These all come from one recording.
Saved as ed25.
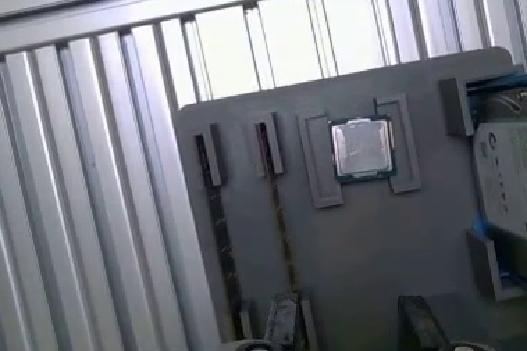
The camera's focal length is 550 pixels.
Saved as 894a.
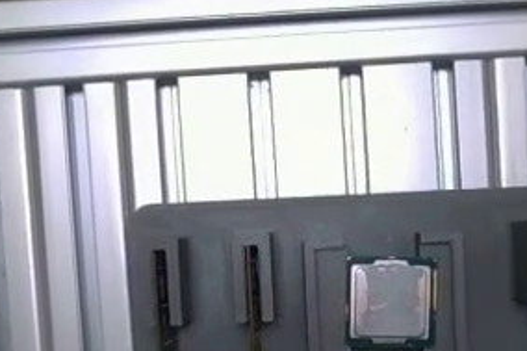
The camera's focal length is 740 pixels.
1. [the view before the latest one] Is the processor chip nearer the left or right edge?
right
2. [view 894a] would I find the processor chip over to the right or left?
right
